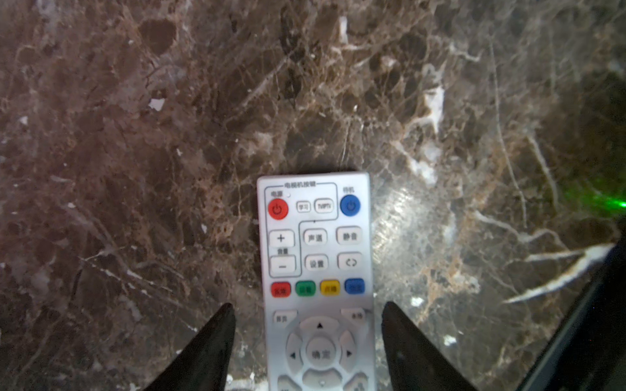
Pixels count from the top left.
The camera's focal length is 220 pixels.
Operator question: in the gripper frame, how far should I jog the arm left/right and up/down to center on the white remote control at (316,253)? right: 5 mm, then up: 21 mm
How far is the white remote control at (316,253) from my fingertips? 25 mm
